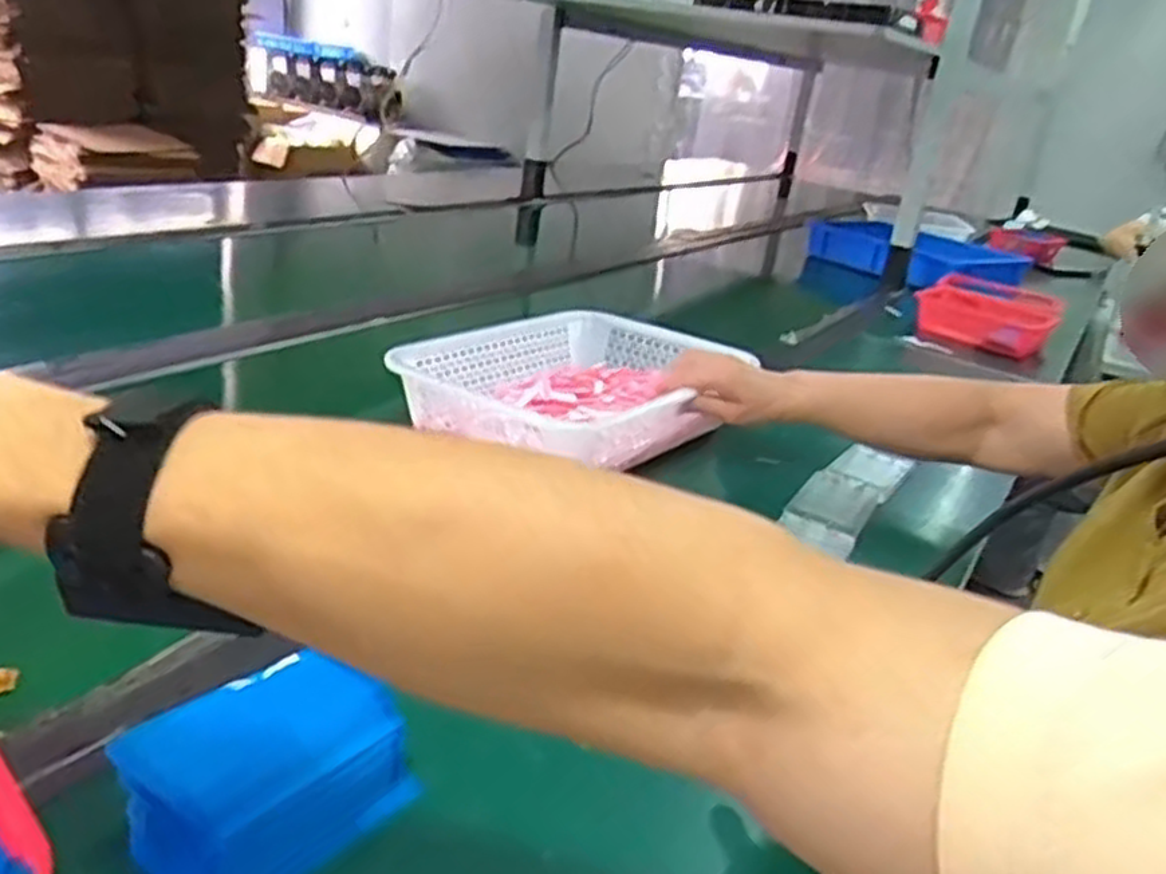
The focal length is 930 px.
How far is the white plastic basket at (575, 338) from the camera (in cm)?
100.7
